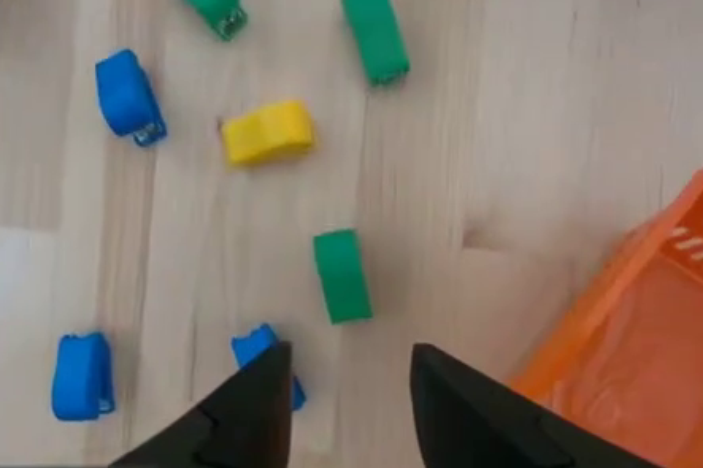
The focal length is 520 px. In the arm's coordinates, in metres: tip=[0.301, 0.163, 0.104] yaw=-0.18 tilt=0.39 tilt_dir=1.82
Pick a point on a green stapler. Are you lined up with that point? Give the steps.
Green stapler: pixel (343, 276)
Going straight down, the gripper lands at: (378, 323)
Error right in the picture ~ -0.013 m
Error up in the picture ~ 0.020 m
Picture right, in the arm's axes = (cos(yaw), sin(yaw)) = (cos(-0.18), sin(-0.18)) = (0.984, -0.179)
Picture up, in the arm's axes = (-sin(yaw), cos(yaw)) = (0.179, 0.984)
Move = error right * picture right + error up * picture up = -0.013 * (0.984, -0.179) + 0.020 * (0.179, 0.984) = (-0.009, 0.022) m
Goal = tip + move = (0.301, 0.163) + (-0.009, 0.022) = (0.292, 0.185) m
Length of the move = sqrt((-0.009)**2 + 0.022**2) = 0.024 m
Lined up (within 0.02 m)? 0.024 >= 0.02, so no
